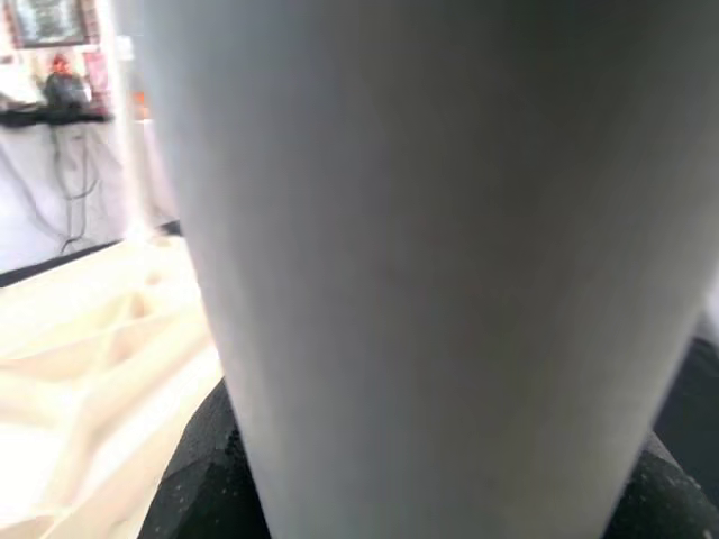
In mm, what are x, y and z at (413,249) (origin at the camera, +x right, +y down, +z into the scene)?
(6, -1, 46)

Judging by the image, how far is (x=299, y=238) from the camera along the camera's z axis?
48 millimetres

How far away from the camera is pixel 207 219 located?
5.3 centimetres

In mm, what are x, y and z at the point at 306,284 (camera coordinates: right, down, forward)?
(-6, 2, 50)

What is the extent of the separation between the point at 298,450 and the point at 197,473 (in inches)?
0.60

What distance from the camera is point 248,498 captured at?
0.065 m

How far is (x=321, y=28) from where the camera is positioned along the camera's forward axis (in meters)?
0.041

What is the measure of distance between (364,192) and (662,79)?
29mm

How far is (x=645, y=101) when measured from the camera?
0.042m

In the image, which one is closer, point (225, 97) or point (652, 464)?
point (225, 97)

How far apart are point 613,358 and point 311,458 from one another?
0.040 metres

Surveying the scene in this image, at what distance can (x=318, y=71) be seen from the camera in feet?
0.137

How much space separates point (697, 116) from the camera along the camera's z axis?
0.141 ft

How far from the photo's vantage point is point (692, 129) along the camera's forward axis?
0.043m

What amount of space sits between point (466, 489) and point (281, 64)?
0.055 meters

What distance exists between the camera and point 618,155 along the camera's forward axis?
0.141 feet

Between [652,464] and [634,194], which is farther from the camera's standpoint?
[652,464]

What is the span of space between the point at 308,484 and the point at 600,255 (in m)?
0.047

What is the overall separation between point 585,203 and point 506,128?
1.1 centimetres

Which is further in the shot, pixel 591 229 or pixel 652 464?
pixel 652 464

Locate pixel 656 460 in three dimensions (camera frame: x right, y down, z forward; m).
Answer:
(0.044, 0.029, 0.067)
